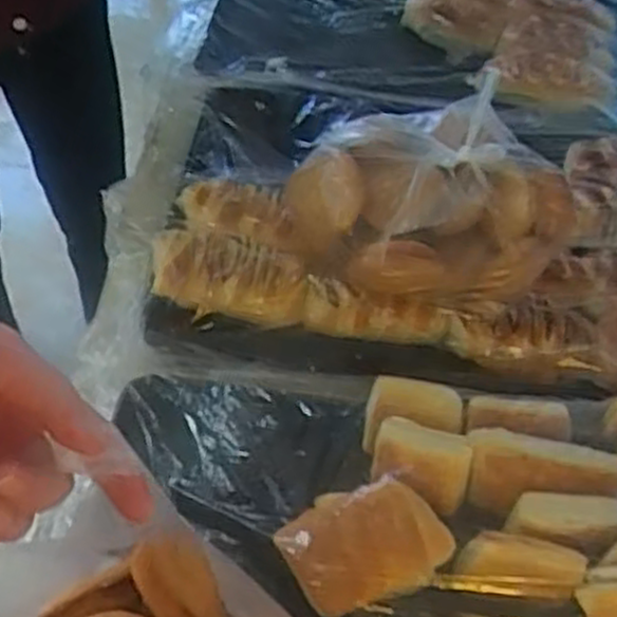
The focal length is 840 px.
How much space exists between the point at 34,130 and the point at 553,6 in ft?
2.39

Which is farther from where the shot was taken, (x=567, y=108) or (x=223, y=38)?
(x=223, y=38)

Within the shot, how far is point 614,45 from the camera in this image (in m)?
1.15

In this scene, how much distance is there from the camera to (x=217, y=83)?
1026 mm

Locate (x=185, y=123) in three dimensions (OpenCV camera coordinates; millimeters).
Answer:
(-142, -214, 966)

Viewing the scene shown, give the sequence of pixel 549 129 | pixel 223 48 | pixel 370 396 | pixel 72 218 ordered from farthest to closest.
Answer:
pixel 72 218, pixel 223 48, pixel 549 129, pixel 370 396

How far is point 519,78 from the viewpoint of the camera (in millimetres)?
1030

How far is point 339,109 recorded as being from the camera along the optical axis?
1008mm

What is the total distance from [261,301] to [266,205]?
0.422 feet

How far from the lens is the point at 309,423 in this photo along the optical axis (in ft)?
2.30

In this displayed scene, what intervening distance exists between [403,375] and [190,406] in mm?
187

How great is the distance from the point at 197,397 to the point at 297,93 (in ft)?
1.53

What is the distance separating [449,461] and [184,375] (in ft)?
0.79

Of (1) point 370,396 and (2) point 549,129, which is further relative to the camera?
(2) point 549,129

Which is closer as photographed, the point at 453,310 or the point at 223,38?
the point at 453,310

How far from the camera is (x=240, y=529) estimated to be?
2.131ft

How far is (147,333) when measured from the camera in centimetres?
76.0

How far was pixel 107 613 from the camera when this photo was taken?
539 mm

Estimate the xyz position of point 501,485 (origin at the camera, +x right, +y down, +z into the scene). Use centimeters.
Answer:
(15.5, 14.2, 67.2)

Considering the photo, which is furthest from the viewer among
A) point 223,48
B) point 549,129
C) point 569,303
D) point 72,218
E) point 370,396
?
point 72,218

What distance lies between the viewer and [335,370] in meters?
0.74

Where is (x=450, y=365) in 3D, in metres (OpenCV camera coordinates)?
(0.134, 0.053, 0.791)

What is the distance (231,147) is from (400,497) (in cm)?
47.9
